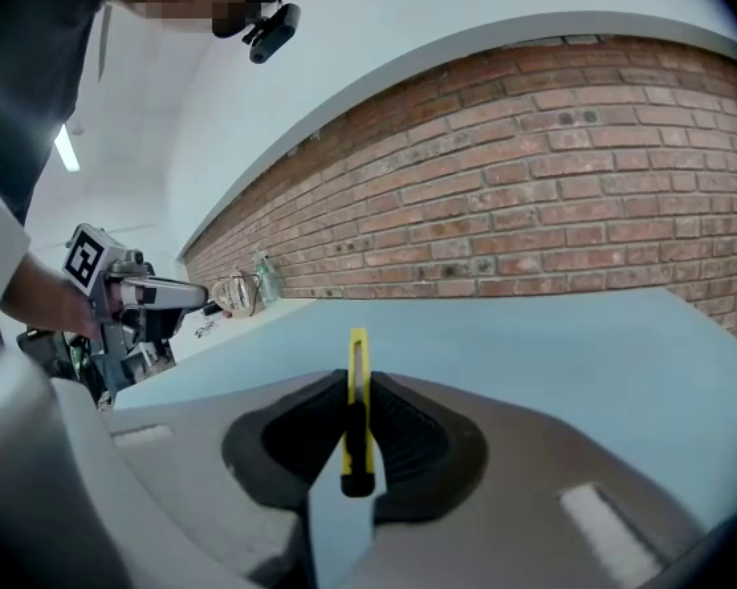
Give the 3D distance separating the spot at pixel (175, 228) and the spot at pixel (389, 268).
(A) 129.8 centimeters (B) 192.0 centimeters (C) 284.0 centimeters
(C) 284.0 centimeters
The spot at pixel (199, 222) is it farther from camera than the spot at pixel (175, 228)?
(A) No (B) Yes
(A) No
How far does the spot at pixel (389, 268) lie from the point of view of this shot?
(A) 95.7 centimeters (B) 42.4 centimeters (C) 143.7 centimeters (D) 63.7 centimeters
(D) 63.7 centimeters
What's the depth to the spot at pixel (332, 350)?
(A) 41.0 centimeters (B) 62.9 centimeters
(A) 41.0 centimeters
Depth of the spot at pixel (290, 108) from the viewer?
(A) 140.8 centimeters (B) 81.4 centimeters (C) 47.1 centimeters
(C) 47.1 centimeters
What's the camera depth reading for the spot at pixel (400, 138)?
(A) 47.5 centimeters (B) 103.8 centimeters (C) 21.8 centimeters
(A) 47.5 centimeters
camera to the spot at pixel (497, 348) distance pls
(A) 58.8 centimeters (B) 15.5 centimeters (C) 30.1 centimeters (D) 7.9 centimeters
(C) 30.1 centimeters
